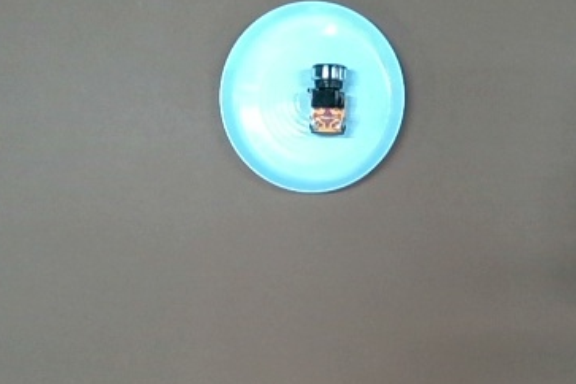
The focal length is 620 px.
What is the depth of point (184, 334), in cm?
67.7
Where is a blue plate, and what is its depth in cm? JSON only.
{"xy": [268, 65], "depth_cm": 61.6}
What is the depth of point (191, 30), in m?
0.623
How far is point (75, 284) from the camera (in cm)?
67.3
